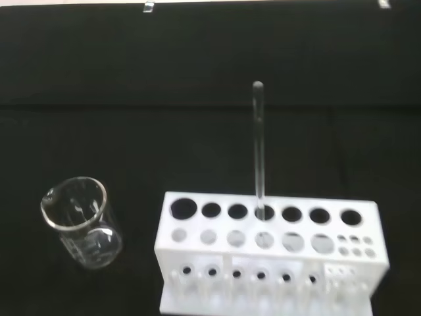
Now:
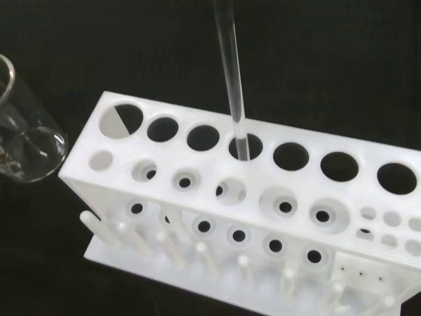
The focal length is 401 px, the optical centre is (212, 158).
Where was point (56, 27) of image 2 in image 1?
[88, 153]
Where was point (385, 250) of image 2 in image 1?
[356, 255]
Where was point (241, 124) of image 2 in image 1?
[262, 198]
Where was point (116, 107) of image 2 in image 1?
[176, 201]
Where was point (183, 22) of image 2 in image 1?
[182, 140]
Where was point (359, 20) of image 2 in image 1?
[299, 126]
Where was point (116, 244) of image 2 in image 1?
[183, 295]
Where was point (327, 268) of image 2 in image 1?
[321, 285]
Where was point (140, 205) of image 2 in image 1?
[188, 268]
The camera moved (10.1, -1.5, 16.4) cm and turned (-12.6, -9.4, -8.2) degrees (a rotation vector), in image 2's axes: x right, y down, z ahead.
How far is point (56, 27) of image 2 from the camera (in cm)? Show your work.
Match in image 1: (88, 153)
Lens distortion: small
With the camera's turn undone = (88, 153) rotated by (12.6, 9.4, 8.2) degrees = (163, 52)
Disparity in x = 163 − 56 = 107 px
Pixels from centre = 163 − 212 = -49 px
Depth = (focal length × move right − pixels from centre × move ahead) / disparity = (401 × 10.1 − (-49) × 16.4) / 107 = (4050.1 − (-803.6)) / 107 = 4853.7 / 107 = 45.4 cm
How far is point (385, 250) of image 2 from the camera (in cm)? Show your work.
Match in image 1: (356, 255)
Lens distortion: small
With the camera's turn undone = (356, 255) rotated by (12.6, 9.4, 8.2) degrees = (419, 194)
Disparity in y = 194 − 250 = -56 px
Pixels from centre = 194 − 158 = 36 px
Depth = (focal length × move down − pixels from centre × move ahead) / disparity = (401 × (-1.5) − 36 × 16.4) / (-56) = (-601.5 − 590.4) / (-56) = -1191.9 / (-56) = 21.3 cm
